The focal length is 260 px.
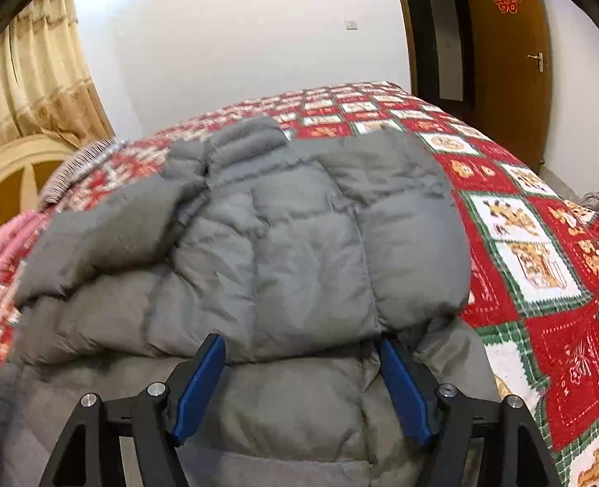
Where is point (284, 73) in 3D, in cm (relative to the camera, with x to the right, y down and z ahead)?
(-11.8, -136.5, 171.2)

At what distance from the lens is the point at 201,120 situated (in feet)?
3.037

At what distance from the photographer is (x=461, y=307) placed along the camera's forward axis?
0.347 feet

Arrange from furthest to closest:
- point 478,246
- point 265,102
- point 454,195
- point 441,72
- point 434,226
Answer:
1. point 441,72
2. point 265,102
3. point 454,195
4. point 478,246
5. point 434,226

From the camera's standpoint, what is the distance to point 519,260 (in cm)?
14.2

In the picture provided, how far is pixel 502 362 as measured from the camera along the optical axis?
0.095m

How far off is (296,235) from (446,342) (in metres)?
0.108

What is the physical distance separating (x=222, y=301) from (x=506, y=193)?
0.966 feet

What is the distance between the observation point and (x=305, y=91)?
100.0 cm

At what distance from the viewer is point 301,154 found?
0.914 feet

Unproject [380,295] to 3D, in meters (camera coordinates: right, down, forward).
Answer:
(0.038, 0.024, 0.114)

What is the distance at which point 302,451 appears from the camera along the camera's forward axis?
0.259 feet

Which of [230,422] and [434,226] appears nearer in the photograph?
[230,422]

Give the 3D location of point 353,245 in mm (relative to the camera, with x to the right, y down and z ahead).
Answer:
(30, 1, 142)

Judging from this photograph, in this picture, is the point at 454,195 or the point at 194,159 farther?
the point at 194,159

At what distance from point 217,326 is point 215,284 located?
32 millimetres

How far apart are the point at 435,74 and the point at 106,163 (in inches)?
151.65

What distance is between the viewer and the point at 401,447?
2.77 inches

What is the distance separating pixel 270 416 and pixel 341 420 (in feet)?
0.102

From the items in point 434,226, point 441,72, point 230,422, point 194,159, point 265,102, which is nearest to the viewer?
point 230,422

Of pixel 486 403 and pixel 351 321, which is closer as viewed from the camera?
pixel 486 403

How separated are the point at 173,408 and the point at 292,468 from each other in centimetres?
5.7

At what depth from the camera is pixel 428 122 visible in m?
0.400
